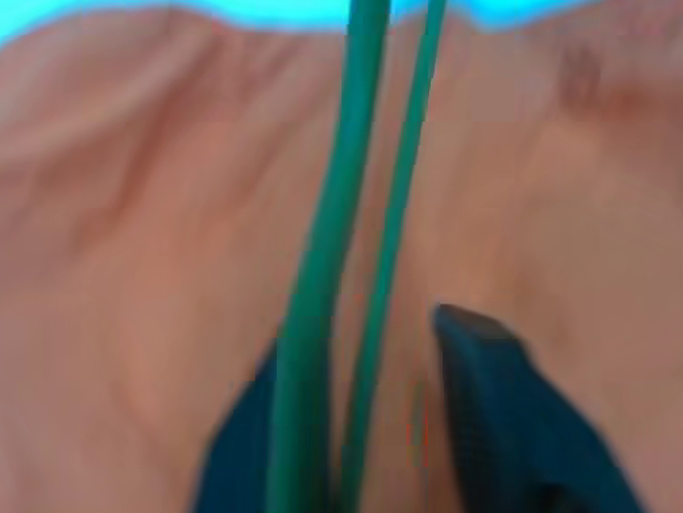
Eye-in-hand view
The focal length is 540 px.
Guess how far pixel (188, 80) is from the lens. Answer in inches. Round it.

Approximately 6 inches

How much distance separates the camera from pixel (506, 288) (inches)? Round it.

Approximately 5 inches

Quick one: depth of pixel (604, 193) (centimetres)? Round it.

Approximately 13 centimetres

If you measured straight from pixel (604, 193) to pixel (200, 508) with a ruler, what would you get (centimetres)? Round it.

Approximately 12 centimetres

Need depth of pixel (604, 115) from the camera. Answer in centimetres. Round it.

Approximately 14 centimetres

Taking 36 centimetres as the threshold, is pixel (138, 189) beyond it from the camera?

No

